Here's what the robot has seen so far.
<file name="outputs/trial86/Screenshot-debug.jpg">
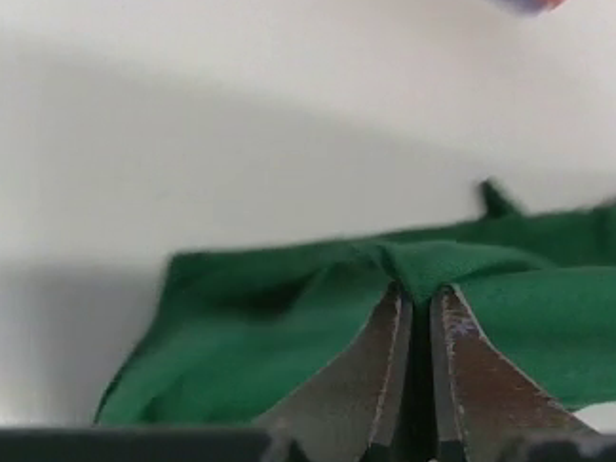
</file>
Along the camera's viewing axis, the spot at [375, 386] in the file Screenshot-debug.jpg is 3.6 inches out.
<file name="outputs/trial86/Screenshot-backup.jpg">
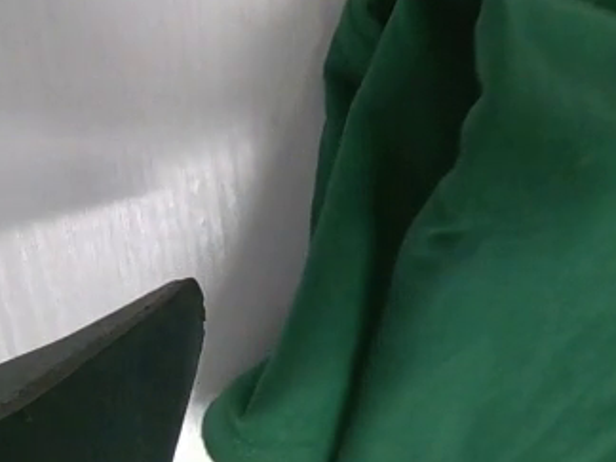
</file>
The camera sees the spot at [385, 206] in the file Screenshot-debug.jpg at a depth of 17.7 inches.
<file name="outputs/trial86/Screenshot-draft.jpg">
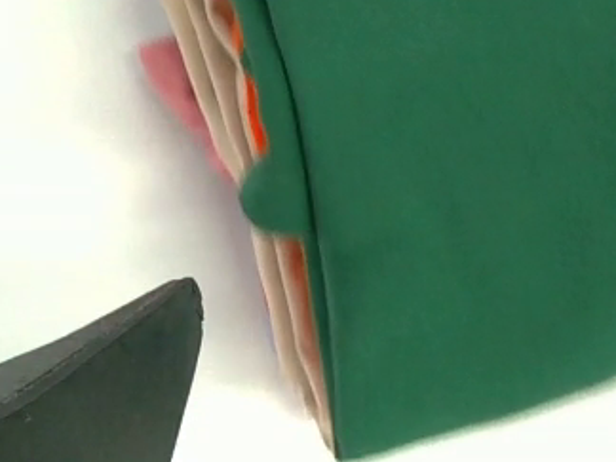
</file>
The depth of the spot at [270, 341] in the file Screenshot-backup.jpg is 8.3 inches.
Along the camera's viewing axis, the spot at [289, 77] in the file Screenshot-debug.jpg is 16.6 inches out.
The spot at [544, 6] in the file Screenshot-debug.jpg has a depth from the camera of 21.7 inches.
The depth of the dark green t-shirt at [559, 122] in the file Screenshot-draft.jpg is 10.4 inches.
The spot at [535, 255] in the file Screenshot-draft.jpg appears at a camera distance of 10.2 inches.
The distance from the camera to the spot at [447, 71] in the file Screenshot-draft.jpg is 9.9 inches.
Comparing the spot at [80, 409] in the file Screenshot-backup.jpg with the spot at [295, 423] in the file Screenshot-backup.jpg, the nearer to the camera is the spot at [80, 409] in the file Screenshot-backup.jpg.
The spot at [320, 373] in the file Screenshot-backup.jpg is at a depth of 7.3 inches.
